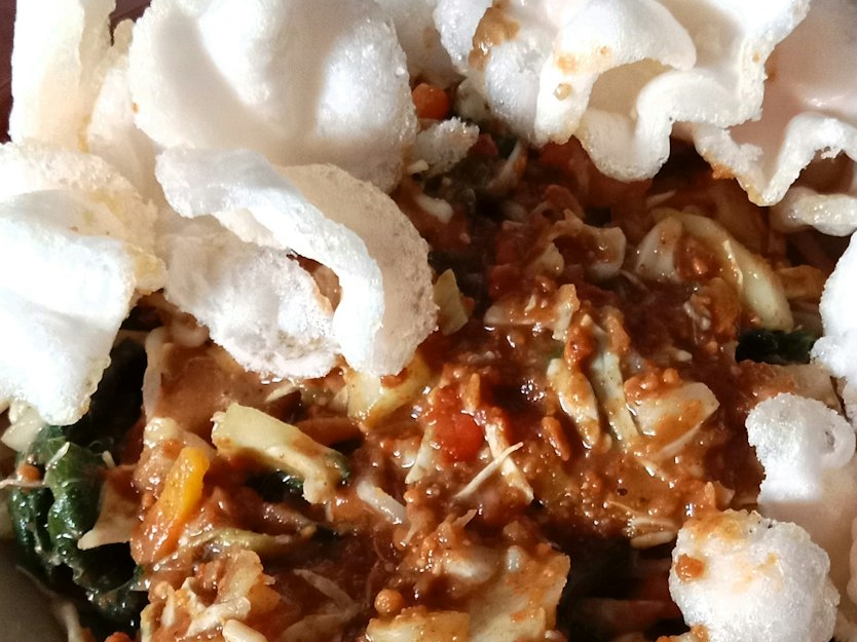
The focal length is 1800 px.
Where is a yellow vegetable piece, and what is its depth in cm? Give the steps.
Pixel: (177, 501)
Edge pixels: (152, 560), (198, 449)
Size in the image = sqrt((198 - 152)^2 + (560 - 449)^2) = 120 px
Real size: about 2.1 cm
Distance = focal length * real size / size in the image = 1800 * 2.1 / 120 = 31.5 cm
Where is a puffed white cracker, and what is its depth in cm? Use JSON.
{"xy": [636, 44], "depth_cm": 31.4}
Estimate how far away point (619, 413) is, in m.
0.325
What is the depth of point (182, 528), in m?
0.322
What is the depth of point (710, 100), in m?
0.323
